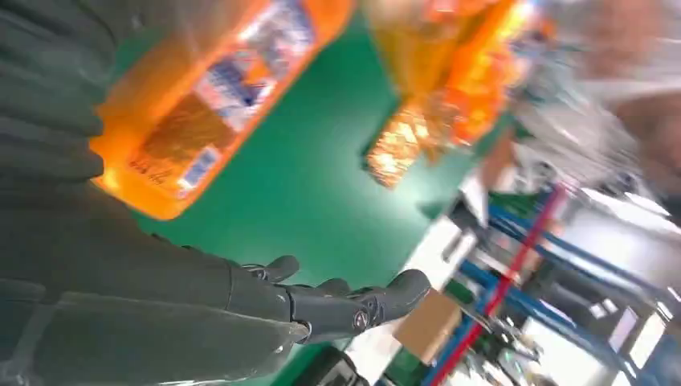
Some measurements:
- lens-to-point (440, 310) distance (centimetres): 115.2
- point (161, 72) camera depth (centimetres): 20.5
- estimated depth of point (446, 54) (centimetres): 51.9
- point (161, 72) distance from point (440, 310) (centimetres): 113.9
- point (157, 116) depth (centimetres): 20.4
